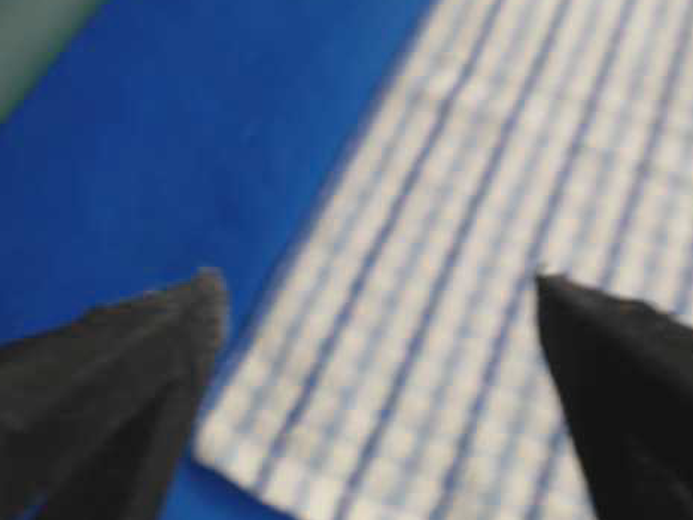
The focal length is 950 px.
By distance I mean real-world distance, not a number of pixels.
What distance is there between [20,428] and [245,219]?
247 mm

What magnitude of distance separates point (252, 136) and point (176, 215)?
0.151 ft

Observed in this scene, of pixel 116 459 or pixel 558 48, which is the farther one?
pixel 558 48

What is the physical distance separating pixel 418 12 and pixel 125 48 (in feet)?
0.408

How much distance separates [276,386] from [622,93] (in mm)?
182

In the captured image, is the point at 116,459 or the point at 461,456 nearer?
the point at 116,459

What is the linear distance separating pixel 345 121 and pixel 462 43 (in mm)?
66

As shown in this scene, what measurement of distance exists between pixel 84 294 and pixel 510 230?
14.9cm

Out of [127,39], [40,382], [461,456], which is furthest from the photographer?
[127,39]

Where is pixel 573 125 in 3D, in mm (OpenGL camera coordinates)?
(87, 52, -362)

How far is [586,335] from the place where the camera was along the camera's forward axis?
0.135 metres

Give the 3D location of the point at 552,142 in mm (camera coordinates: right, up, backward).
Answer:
(78, 45, -358)

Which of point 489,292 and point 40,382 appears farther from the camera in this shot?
point 489,292

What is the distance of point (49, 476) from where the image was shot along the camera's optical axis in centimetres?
10.2

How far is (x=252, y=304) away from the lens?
320 mm

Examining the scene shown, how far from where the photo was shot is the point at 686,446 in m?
0.101

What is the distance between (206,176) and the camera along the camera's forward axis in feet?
1.158

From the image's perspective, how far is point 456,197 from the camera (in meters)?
0.344

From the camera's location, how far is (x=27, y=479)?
9.7 cm

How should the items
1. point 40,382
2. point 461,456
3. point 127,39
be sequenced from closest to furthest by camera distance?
point 40,382 < point 461,456 < point 127,39

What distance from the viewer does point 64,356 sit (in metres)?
0.116

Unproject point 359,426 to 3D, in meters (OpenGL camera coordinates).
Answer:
(0.004, -0.052, -0.293)

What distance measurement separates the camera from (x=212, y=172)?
35.4cm
